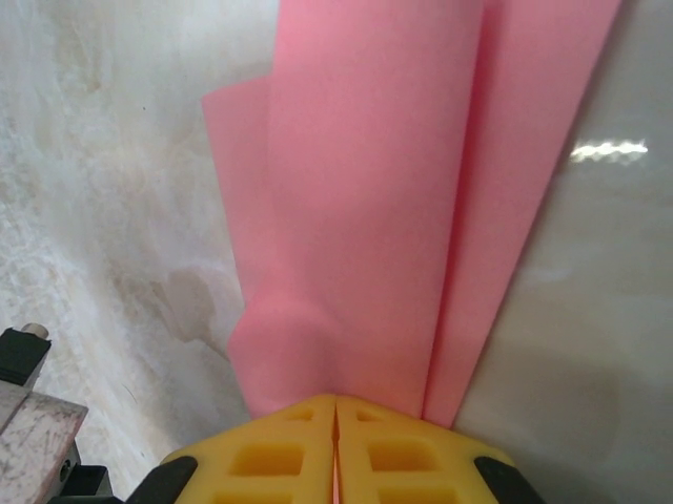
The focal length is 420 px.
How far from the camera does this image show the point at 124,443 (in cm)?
22.6

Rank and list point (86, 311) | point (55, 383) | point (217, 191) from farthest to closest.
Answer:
point (55, 383) > point (86, 311) > point (217, 191)

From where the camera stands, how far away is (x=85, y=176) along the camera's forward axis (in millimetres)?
154

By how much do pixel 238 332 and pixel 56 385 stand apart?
29.2cm

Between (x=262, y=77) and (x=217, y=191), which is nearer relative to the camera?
(x=262, y=77)

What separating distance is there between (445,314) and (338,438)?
1.12 inches

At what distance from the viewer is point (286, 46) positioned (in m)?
0.069

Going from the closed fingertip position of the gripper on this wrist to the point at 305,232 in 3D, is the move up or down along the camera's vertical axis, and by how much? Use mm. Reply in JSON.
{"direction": "up", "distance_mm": 40}

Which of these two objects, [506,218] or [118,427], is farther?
[118,427]

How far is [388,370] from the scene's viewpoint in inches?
3.00

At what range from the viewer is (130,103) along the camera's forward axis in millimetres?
117

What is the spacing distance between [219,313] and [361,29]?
0.273 ft

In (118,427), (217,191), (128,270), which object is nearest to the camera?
(217,191)

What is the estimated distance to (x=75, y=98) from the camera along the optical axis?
0.141m

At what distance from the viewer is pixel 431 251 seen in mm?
63

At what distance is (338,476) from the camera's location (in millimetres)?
66

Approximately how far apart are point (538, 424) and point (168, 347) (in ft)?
0.408

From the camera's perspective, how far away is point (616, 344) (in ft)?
0.171

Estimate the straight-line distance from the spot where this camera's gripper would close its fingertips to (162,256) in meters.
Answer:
0.076

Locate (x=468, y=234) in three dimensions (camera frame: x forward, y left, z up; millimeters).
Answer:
(59, -19, 3)

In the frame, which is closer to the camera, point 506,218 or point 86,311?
point 506,218

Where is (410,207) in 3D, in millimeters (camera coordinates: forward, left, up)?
(63, -11, 7)

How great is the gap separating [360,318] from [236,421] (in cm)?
7.4

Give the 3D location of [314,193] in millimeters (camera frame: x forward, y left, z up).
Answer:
(74, 4, 11)

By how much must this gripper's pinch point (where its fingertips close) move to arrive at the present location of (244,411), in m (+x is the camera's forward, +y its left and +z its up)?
(0.029, 0.028, -0.011)

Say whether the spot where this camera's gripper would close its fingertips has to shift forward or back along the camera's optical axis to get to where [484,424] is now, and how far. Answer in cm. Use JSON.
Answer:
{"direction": "back", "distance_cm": 2.5}
